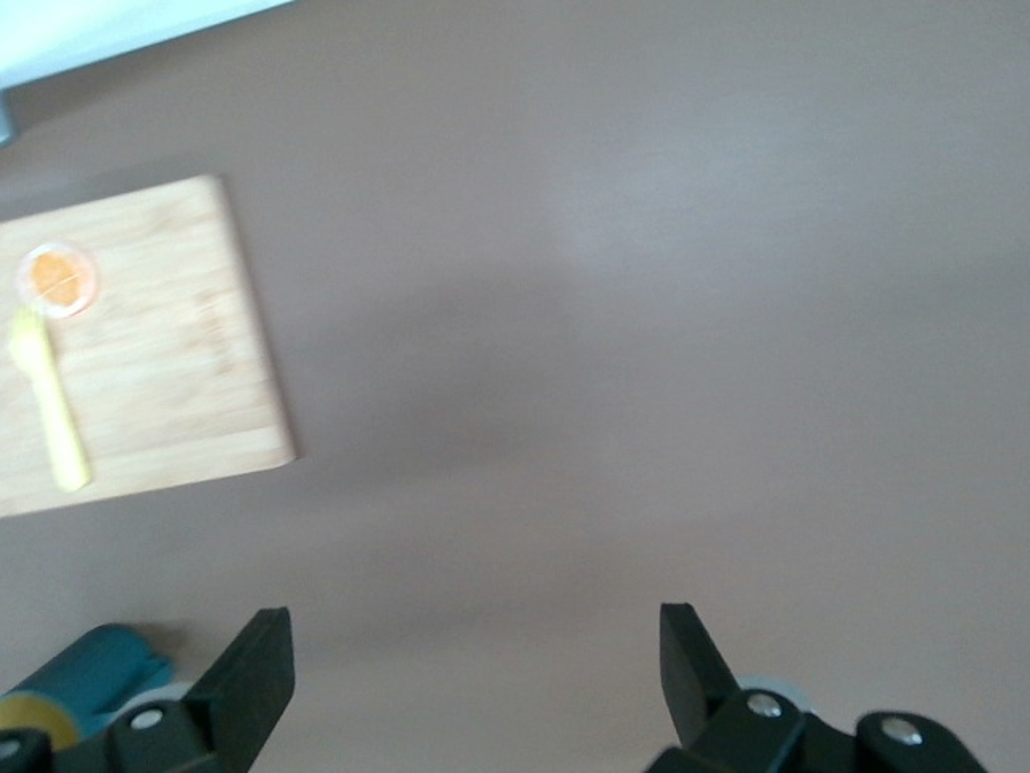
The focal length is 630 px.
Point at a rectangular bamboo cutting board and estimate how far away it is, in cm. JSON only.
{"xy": [163, 363], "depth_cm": 51.4}
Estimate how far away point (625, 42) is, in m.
0.453
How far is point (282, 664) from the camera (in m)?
0.144
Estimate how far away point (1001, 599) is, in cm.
51.7
